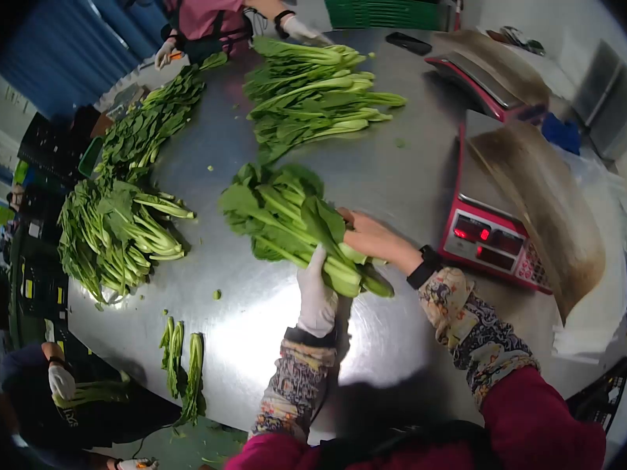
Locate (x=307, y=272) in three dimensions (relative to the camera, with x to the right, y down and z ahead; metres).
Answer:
(-0.009, 0.057, 0.363)

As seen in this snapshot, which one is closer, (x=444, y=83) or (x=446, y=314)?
(x=446, y=314)

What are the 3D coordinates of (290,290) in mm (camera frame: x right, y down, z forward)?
(-46, 110, 467)

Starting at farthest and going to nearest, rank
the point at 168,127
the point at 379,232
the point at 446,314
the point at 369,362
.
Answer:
the point at 168,127 > the point at 369,362 > the point at 379,232 > the point at 446,314

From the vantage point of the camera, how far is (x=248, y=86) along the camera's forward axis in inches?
19.60

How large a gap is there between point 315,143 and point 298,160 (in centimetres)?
6.3

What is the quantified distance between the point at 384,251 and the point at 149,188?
703mm

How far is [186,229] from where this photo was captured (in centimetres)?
58.0

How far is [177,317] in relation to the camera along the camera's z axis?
19.88 inches

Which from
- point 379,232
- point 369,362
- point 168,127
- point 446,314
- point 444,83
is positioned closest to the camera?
point 446,314

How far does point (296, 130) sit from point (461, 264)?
1.492 feet

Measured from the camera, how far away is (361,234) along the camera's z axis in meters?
0.337

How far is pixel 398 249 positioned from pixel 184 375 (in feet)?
1.809

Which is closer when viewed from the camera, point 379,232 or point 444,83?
point 379,232

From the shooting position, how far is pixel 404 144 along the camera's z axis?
0.495 metres

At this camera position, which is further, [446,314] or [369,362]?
[369,362]

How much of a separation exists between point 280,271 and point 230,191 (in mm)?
186

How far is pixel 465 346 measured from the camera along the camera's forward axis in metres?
0.233

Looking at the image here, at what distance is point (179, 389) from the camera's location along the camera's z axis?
437 mm

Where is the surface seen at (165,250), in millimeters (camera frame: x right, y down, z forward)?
(-367, 36, 513)

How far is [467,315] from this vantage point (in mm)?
241

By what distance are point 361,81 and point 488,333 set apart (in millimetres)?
587

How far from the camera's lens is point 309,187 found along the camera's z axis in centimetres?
49.2
